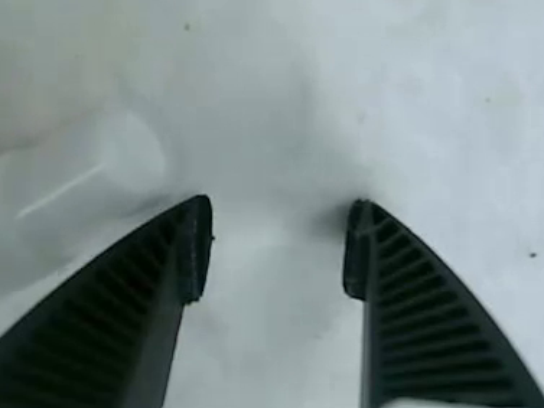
distance camera to the spot at pixel <69, 183>	13.4 cm.
estimated 3D distance, the desk at <504, 25> to the spot at pixel <69, 183>	9.3 cm.
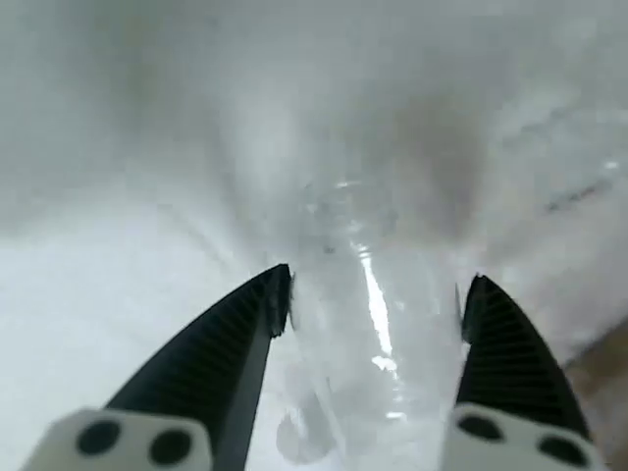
distance camera to the spot at pixel <125, 256>	13.7 cm.
estimated 3D distance, the spot at pixel <78, 333> to the spot at pixel <139, 200>	5.5 cm.
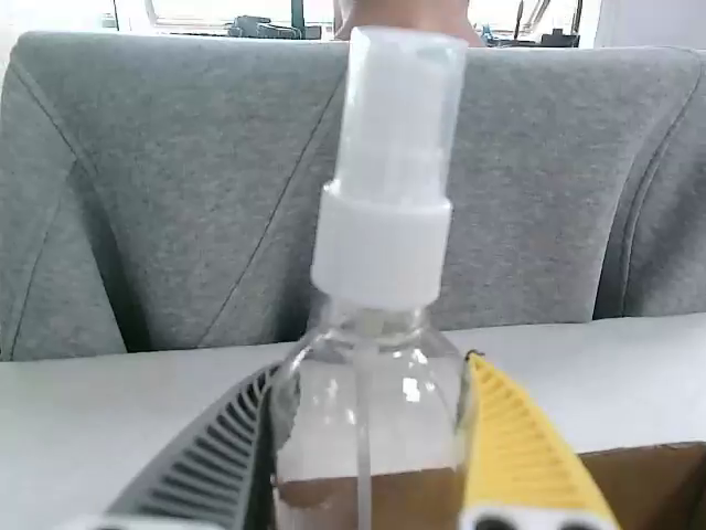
distance camera to the spot at pixel <397, 414>	9.2 cm.
estimated 3D distance, the spot at pixel <633, 511> to the spot at pixel <659, 208>	25.1 cm.
